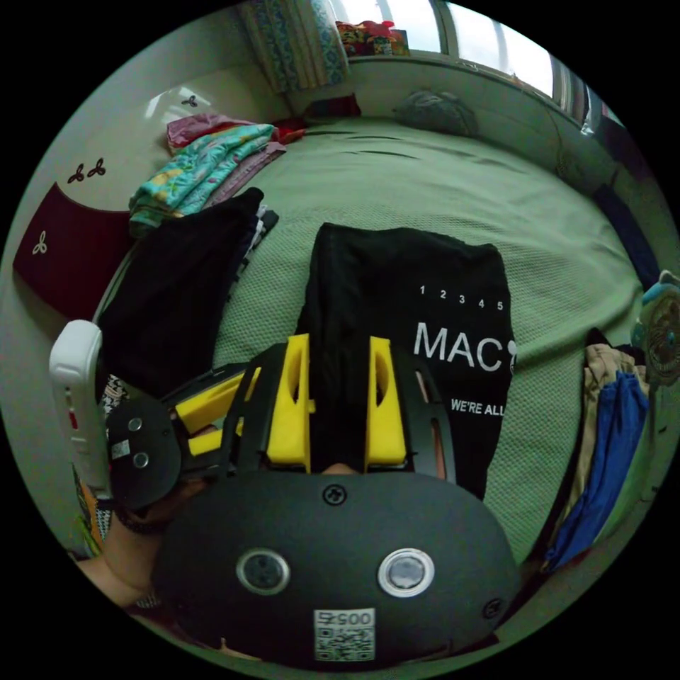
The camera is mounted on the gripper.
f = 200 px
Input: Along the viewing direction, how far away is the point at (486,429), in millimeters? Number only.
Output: 182
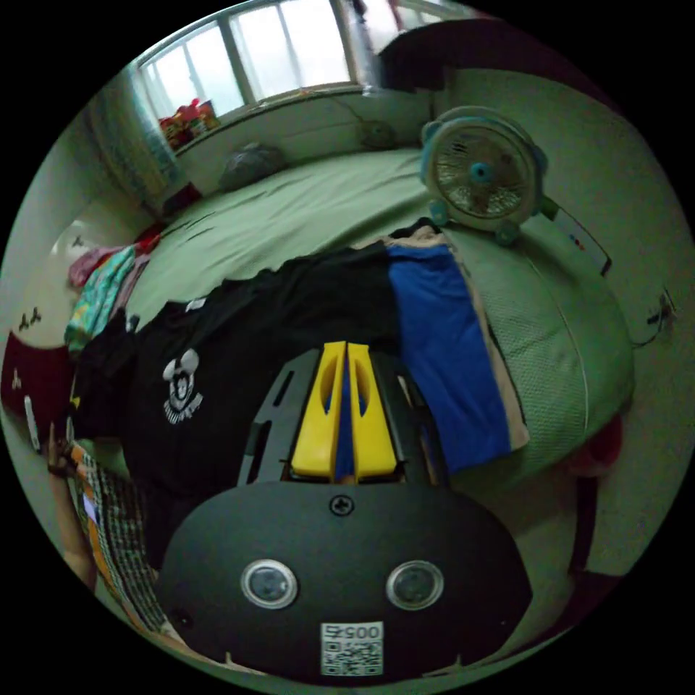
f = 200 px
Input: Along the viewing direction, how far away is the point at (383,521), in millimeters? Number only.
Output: 40
